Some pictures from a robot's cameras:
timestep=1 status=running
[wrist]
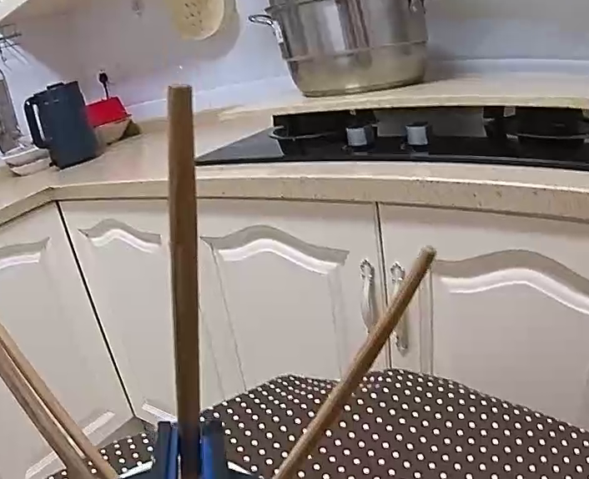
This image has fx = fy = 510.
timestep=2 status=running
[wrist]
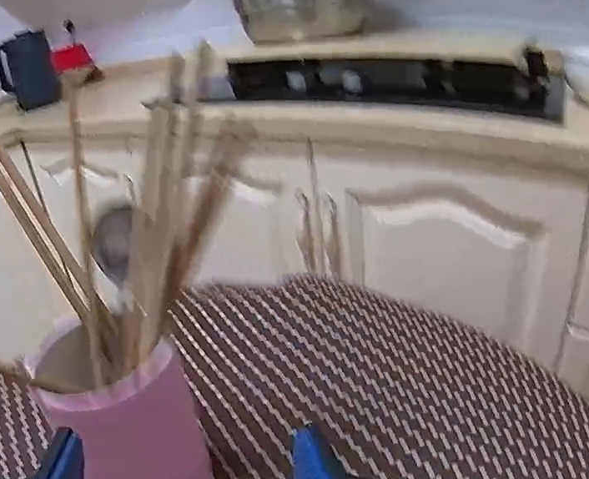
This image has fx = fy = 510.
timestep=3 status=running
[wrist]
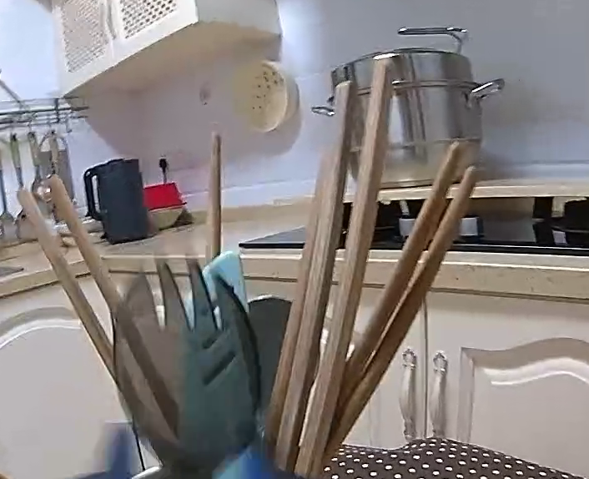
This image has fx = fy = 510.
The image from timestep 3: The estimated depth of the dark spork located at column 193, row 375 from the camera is 11.7 centimetres.
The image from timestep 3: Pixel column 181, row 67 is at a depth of 158.0 centimetres.
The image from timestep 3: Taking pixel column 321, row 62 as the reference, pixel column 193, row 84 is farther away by 31.9 centimetres.
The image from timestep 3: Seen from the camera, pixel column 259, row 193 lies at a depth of 158.4 centimetres.
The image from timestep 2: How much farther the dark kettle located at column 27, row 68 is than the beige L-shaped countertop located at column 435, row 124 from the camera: 61.6 centimetres.
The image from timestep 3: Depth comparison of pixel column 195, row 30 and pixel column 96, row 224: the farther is pixel column 96, row 224.
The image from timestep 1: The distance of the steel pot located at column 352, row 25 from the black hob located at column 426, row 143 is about 25.8 centimetres.
